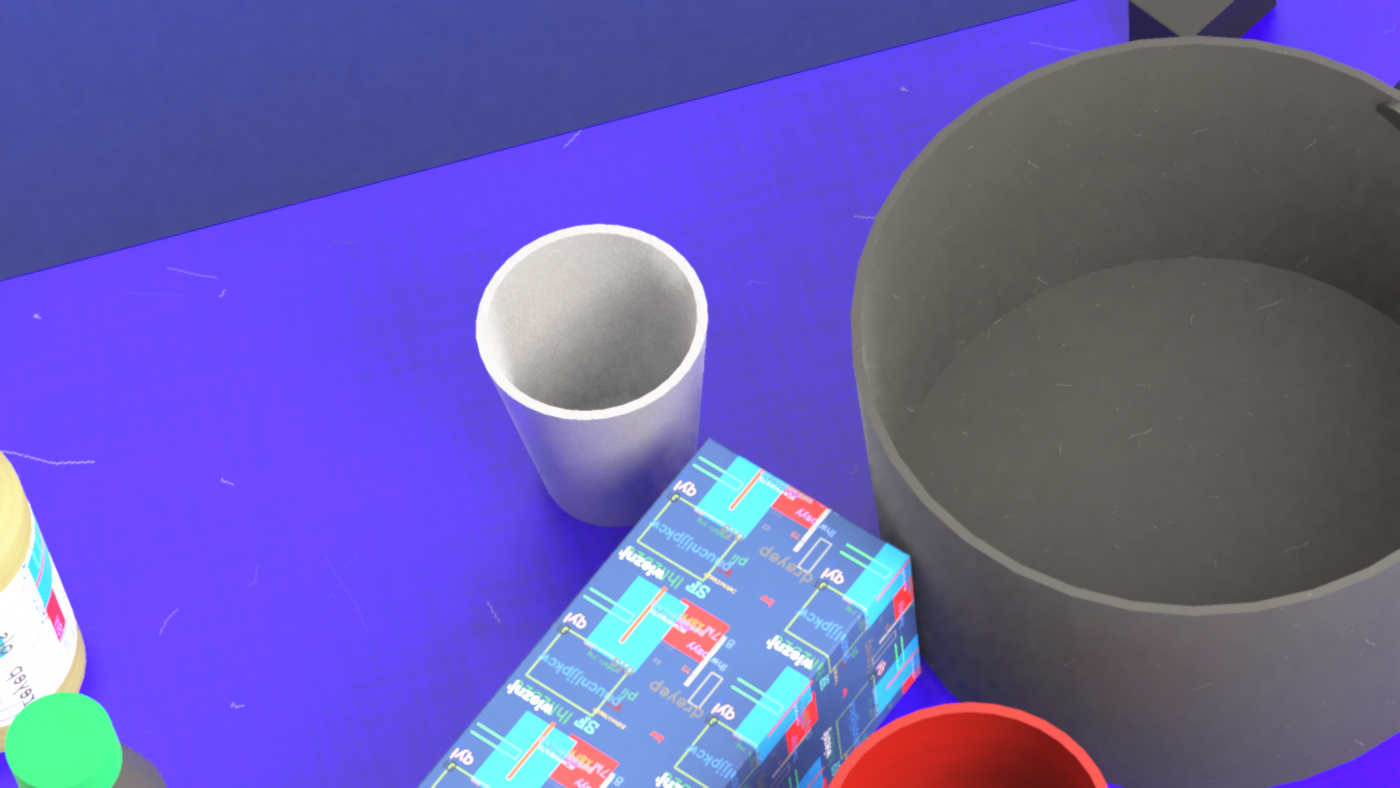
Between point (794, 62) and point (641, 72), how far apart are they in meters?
0.071

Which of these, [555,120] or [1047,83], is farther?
[555,120]

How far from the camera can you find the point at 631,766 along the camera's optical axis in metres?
1.343

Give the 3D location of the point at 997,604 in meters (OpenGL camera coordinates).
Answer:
(0.085, -0.060, -1.343)

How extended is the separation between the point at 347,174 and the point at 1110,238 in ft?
2.092

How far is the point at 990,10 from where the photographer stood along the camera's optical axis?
2077 millimetres

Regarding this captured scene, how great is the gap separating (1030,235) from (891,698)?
15.7 cm

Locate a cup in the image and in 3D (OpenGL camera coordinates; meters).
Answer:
[599, 353], at (-0.032, 0.013, -1.475)

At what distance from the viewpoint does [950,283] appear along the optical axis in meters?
1.456

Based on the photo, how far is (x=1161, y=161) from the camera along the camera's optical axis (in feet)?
4.782

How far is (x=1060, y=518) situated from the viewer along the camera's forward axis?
1.454m

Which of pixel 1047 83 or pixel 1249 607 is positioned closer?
pixel 1249 607

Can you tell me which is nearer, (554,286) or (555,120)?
(554,286)

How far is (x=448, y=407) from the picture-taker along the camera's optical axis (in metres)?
1.500

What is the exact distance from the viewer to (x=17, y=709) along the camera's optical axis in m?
1.430

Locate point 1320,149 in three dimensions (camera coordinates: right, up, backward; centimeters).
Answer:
(19.0, 7.5, -143.5)

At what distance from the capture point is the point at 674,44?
2.039 metres

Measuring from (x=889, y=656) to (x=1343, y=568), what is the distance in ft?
0.481
